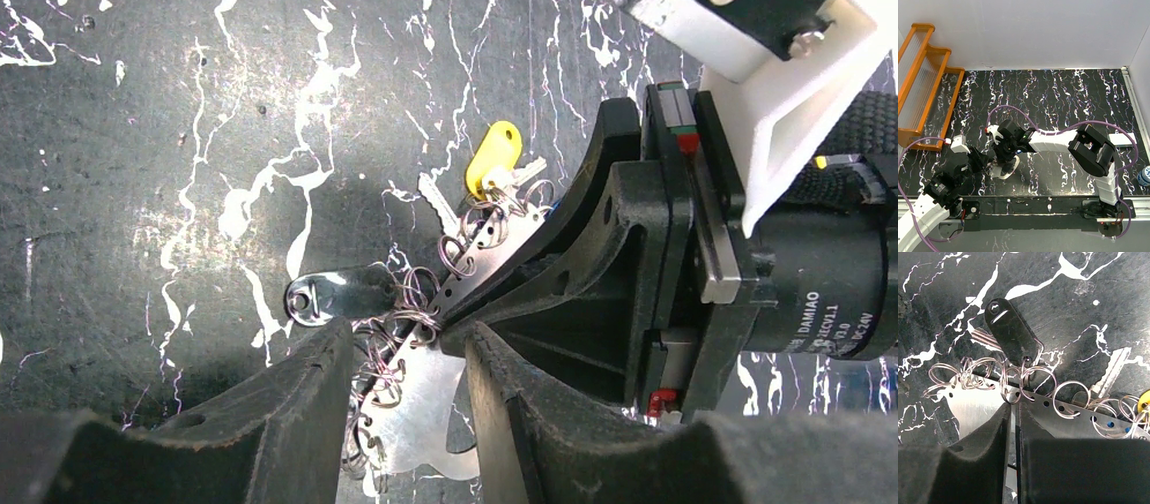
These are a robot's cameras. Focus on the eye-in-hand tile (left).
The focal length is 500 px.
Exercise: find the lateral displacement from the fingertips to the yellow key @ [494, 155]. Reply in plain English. That's 1.7 inches right.
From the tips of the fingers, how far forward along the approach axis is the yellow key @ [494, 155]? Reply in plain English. 5.2 inches from the fingertips.
